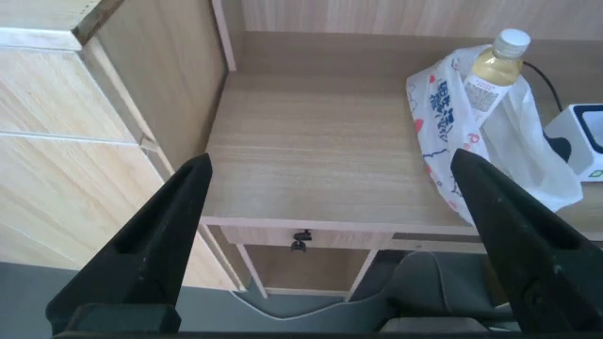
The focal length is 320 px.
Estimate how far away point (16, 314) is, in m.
1.06
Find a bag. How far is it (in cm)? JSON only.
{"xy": [510, 142], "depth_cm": 50.0}
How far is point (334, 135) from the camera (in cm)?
52.6
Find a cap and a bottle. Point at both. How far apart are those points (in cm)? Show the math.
Cap: at (512, 41), depth ≈ 39.0 cm
Bottle: at (493, 75), depth ≈ 42.0 cm
Offset across the image ≈ 3.4 cm
Depth offset = 42.0 − 39.0 = 3.0 cm
Total distance = √(offset across the image² + depth offset²) = √(3.4² + 3.0²) = 4.5 cm
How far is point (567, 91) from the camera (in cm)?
58.7
